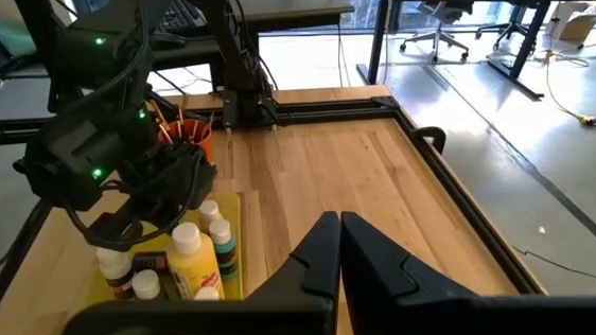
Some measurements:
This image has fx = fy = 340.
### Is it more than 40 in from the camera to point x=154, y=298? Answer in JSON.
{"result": false}

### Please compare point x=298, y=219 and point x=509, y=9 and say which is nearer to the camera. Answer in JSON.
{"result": "point x=298, y=219"}

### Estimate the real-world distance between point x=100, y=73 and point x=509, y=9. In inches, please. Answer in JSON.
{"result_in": 184.2}

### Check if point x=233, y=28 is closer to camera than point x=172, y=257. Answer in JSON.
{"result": false}

